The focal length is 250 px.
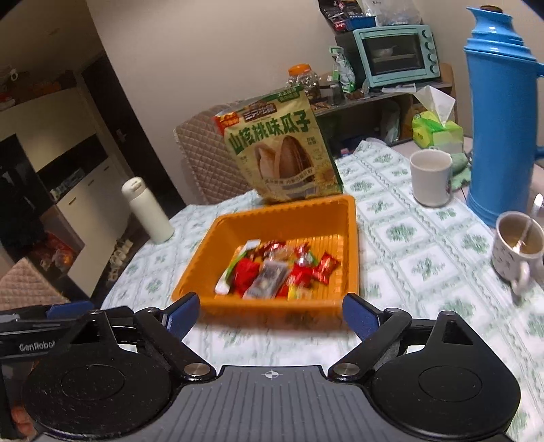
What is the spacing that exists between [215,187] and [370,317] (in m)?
1.244

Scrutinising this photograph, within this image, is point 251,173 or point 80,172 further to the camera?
point 80,172

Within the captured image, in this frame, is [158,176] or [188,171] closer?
[188,171]

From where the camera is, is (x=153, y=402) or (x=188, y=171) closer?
(x=153, y=402)

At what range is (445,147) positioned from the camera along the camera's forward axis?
48.7cm

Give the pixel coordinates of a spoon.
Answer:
(519,247)

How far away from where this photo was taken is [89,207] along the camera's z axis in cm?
211.1

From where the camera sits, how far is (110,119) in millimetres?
2473

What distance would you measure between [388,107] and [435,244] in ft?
3.506

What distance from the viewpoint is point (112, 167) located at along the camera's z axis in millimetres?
2626

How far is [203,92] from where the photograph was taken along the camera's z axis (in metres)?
1.173

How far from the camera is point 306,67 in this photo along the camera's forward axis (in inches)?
41.05

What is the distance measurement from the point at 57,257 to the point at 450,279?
259.5cm

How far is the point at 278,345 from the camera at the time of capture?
32.4cm

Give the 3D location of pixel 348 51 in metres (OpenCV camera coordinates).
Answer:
(0.378, -0.900, 0.966)

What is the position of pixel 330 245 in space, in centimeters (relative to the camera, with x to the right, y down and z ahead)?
(10.2, 1.8, 43.3)

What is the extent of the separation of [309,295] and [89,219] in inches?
100.15

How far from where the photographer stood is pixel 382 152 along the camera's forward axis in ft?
2.011
